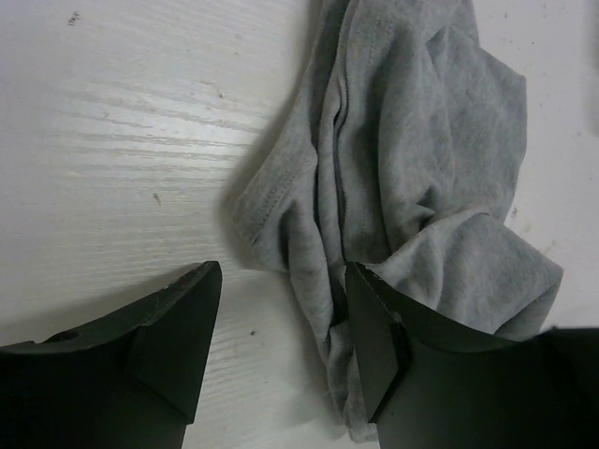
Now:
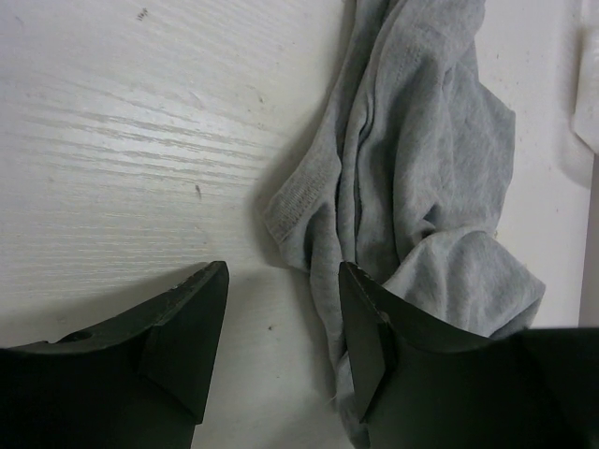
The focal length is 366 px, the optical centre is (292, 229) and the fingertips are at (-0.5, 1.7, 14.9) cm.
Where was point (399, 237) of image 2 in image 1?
[389, 227]
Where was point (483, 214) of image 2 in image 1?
[493, 193]
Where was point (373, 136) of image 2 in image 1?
[351, 121]
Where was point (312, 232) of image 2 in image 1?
[285, 231]
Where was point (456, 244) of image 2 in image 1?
[456, 230]
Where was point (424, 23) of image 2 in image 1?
out of view
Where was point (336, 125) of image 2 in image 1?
[309, 114]
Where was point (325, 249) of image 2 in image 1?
[300, 249]
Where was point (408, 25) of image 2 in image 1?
out of view
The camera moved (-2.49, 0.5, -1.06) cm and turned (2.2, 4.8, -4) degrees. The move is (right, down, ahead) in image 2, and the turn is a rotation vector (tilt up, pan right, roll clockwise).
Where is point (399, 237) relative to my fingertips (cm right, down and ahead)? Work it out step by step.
In image 1: (389, 227)
Lens distortion: small
Corrected for the turn = (389, 227) rotated by (-2.2, -4.8, 4) degrees = (356, 247)
Disparity in x = 356 - 399 = -43 px
Pixels from centre = 356 - 292 = 64 px
Depth = (focal length × move right - pixels from centre × move ahead) / disparity = (366 × (-2.49) - 64 × (-1.06)) / (-43) = (-911.34 - (-67.84)) / (-43) = -843.5 / (-43) = 19.6 cm
Right of the camera = (x - centre x) × depth / focal length = (399 - 292) × 19.6 / 366 = 5.7 cm
Down from the camera = (y - centre y) × depth / focal length = (237 - 229) × 19.6 / 366 = 0.4 cm
From the fingertips = (right, down, depth) - fingertips = (5.7, 0.4, 19.6) - (-0.5, 1.7, 14.9) = (6.2, -1.3, 4.7) cm
If I closed now, would that point be between the fingertips? no
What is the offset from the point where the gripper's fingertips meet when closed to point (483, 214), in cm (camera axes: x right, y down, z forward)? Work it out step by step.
In image 1: (493, 193)
Lens distortion: small
Corrected for the turn = (493, 193) rotated by (-2.2, -4.8, 4) degrees = (456, 221)
Disparity in x = 456 - 483 = -27 px
Pixels from centre = 456 - 292 = 164 px
Depth = (focal length × move right - pixels from centre × move ahead) / disparity = (366 × (-2.49) - 164 × (-1.06)) / (-27) = (-911.34 - (-173.84)) / (-27) = -737.5 / (-27) = 27.3 cm
Right of the camera ≈ 14.4 cm
Down from the camera ≈ -1.1 cm
From the fingertips = (right, down, depth) - fingertips = (14.4, -1.1, 27.3) - (-0.5, 1.7, 14.9) = (14.9, -2.8, 12.4) cm
If I closed now, would that point be between the fingertips? no
